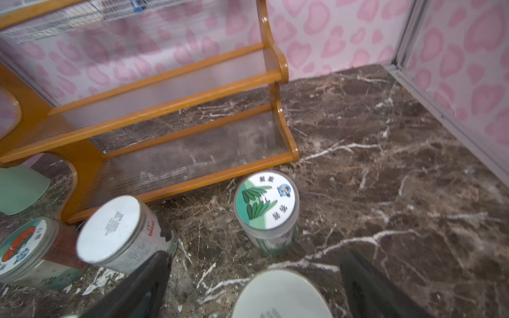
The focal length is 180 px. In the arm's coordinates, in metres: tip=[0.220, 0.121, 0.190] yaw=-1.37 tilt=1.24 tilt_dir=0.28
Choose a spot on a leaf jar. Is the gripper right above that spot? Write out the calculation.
Leaf jar: pixel (266, 203)
Where the gripper would land: (286, 309)
Gap right in the image ≈ -0.006 m
Gap up in the image ≈ 0.091 m
Image right, in the arm's axes = (cos(yaw), sin(yaw)) = (cos(-1.37), sin(-1.37)) = (0.199, -0.980)
Image up, in the arm's axes = (-sin(yaw), cos(yaw)) = (0.980, 0.199)
Move = gap right * image right + gap up * image up = -0.006 * (0.199, -0.980) + 0.091 * (0.980, 0.199) = (0.088, 0.024) m
Goal = tip + move = (0.220, 0.121) + (0.088, 0.024) = (0.308, 0.145) m
Distance to move = sqrt(0.088^2 + 0.024^2) = 0.091 m
Lined up (within 0.02 m)? 0.091 >= 0.02, so no
